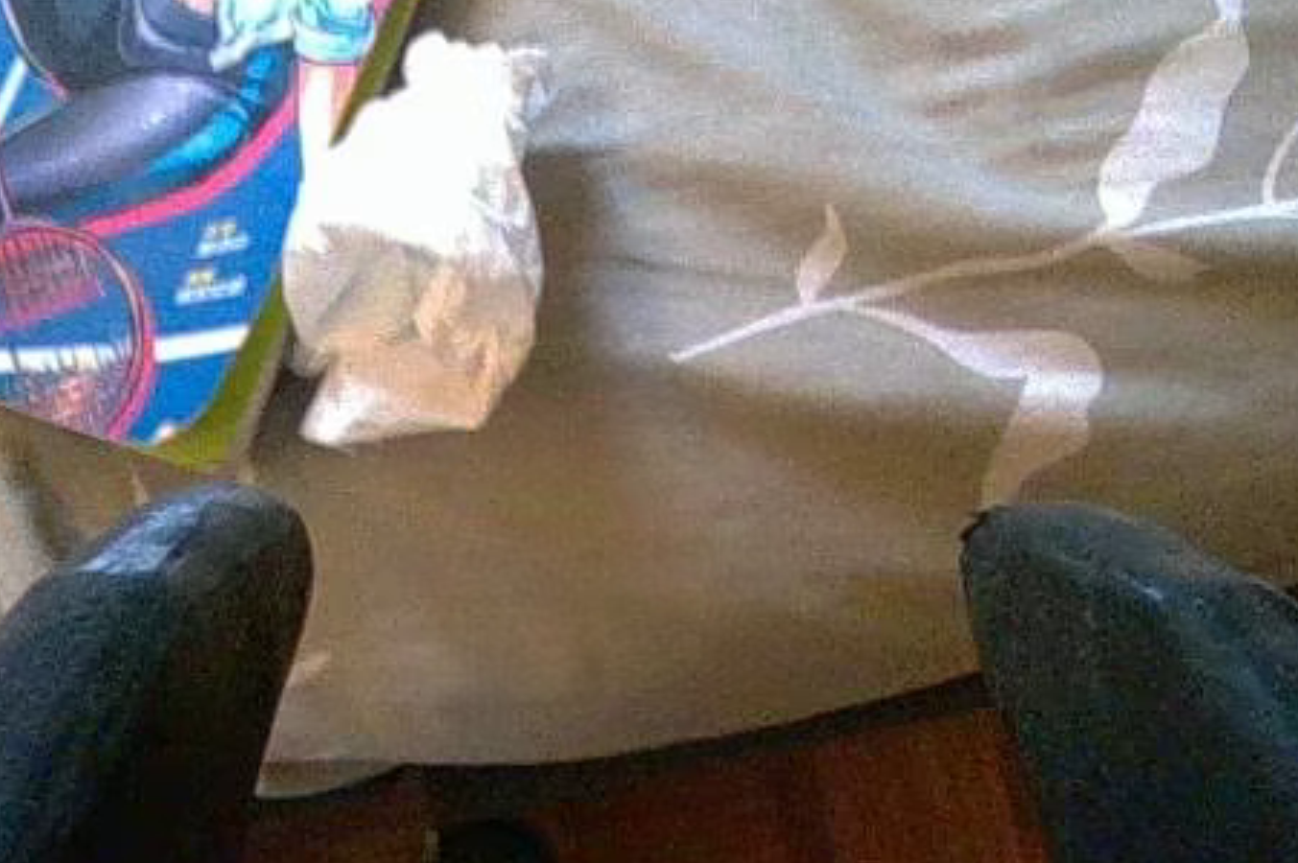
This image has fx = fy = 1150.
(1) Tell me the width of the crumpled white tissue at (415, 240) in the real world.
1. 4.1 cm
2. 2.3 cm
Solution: 1.
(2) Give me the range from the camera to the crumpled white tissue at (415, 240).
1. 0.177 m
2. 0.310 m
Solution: 1.
